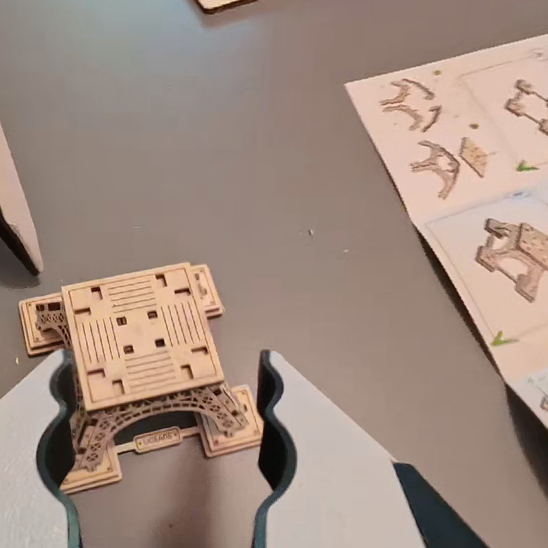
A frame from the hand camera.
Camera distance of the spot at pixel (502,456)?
21.4 centimetres
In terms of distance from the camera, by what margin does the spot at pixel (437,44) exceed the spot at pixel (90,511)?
19.1 centimetres
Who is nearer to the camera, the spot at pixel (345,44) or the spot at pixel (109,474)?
the spot at pixel (109,474)
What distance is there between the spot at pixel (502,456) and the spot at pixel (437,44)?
23.9 centimetres
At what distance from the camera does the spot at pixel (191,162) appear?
25.9 centimetres
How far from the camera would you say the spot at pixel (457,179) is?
28.6 centimetres
